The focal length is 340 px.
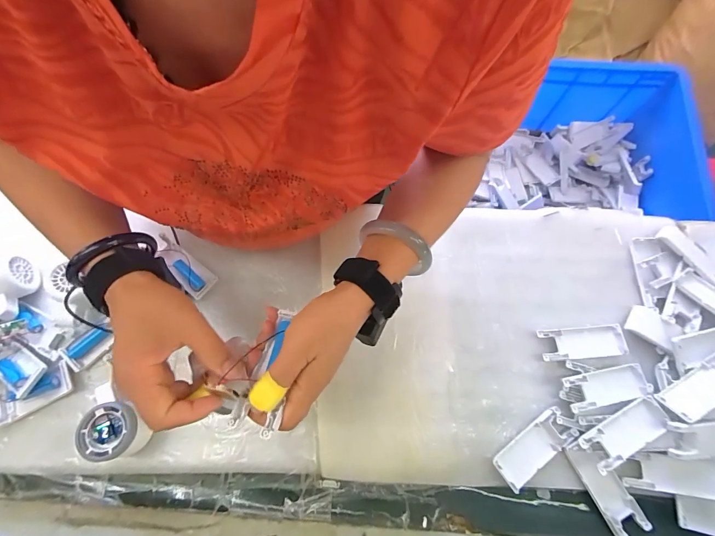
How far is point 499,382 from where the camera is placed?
43.4 cm

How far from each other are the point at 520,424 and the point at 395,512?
7.15 inches

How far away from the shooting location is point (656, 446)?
1.320 feet

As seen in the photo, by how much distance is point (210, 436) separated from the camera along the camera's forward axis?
410 mm

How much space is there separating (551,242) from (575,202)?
355mm

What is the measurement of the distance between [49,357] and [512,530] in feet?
1.929

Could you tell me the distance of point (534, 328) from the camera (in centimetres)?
45.9

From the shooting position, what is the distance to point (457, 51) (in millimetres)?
168

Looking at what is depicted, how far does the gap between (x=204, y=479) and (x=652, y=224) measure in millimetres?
691

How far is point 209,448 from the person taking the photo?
408 millimetres

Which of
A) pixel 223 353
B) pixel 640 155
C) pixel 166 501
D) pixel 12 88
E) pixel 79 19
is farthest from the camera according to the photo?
pixel 640 155

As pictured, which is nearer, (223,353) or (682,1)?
(223,353)

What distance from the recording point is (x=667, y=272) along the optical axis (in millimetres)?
466

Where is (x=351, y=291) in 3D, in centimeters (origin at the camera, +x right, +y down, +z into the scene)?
(-0.5, 1.9, 27.5)

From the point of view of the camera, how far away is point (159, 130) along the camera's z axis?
0.216m

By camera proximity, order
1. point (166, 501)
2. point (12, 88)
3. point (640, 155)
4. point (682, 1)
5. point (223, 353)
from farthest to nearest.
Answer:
1. point (682, 1)
2. point (640, 155)
3. point (166, 501)
4. point (223, 353)
5. point (12, 88)

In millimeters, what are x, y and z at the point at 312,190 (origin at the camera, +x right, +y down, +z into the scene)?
(-35, -59, 264)

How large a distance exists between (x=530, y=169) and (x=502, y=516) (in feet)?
2.262

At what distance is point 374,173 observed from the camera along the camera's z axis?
0.794 ft

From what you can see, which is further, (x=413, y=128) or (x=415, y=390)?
(x=415, y=390)

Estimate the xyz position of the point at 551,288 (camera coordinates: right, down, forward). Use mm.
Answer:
(270, 29, 478)

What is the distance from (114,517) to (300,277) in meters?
0.347

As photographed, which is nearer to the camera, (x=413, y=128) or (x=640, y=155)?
(x=413, y=128)
